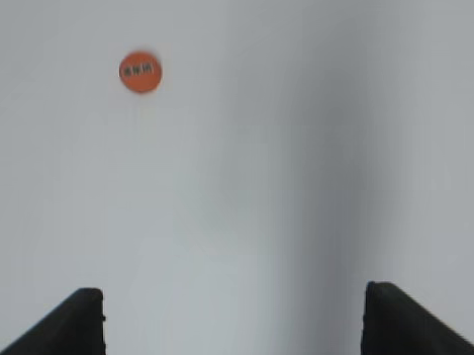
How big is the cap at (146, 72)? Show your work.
True span ~ 3.2 cm
Endpoints: (119, 72), (162, 72)
Span in pixels = 162 - 119 = 43 px
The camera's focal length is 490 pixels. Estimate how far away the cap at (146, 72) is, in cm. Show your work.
Distance from the camera = focal length * true span / span in pixels = 490 * 3.2 / 43 = 36.5 cm
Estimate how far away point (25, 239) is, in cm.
39.9
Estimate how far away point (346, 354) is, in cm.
39.2
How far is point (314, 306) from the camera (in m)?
0.39
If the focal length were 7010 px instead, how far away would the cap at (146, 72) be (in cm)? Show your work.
Distance from the camera = focal length * true span / span in pixels = 7010 * 3.2 / 43 = 521.7 cm
